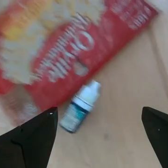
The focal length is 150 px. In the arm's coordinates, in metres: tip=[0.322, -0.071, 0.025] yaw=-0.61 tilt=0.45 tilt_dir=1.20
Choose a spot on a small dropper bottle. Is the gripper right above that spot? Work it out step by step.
Small dropper bottle: pixel (80, 107)
Going straight down, the gripper lands at: (100, 109)
Offset right in the picture ≈ -0.017 m
Offset up in the picture ≈ 0.003 m
Picture right, in the arm's axes = (cos(yaw), sin(yaw)) = (cos(-0.61), sin(-0.61)) = (0.820, -0.573)
Picture up, in the arm's axes = (-sin(yaw), cos(yaw)) = (0.573, 0.820)
Move = offset right · picture right + offset up · picture up = -0.017 · (0.820, -0.573) + 0.003 · (0.573, 0.820) = (-0.012, 0.012) m
Target = tip + move = (0.322, -0.071) + (-0.012, 0.012) = (0.310, -0.059) m
Distance to move = √((-0.012)² + 0.012²) = 0.017 m
Lined up (within 0.02 m)? 0.017 < 0.02, so yes
